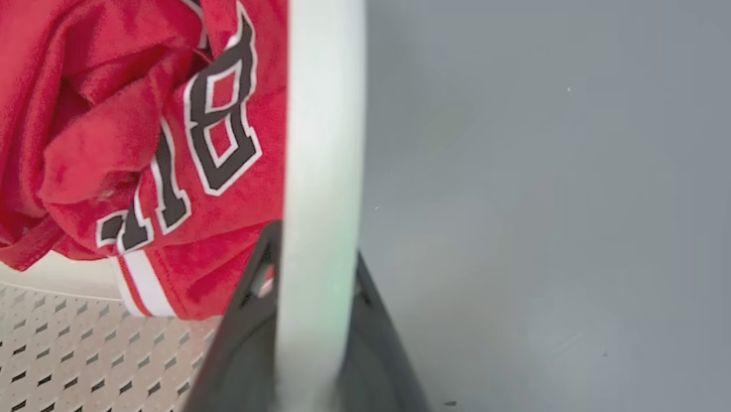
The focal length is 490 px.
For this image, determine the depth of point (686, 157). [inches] Maybe 17.2 inches.
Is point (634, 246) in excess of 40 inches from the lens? No.
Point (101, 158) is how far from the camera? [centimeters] I'd say 16.1 centimeters.
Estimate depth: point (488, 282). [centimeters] It's 46.7 centimeters away.
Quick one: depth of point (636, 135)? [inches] Around 17.2 inches.
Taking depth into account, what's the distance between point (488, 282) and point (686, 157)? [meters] Around 0.191 meters, point to point.
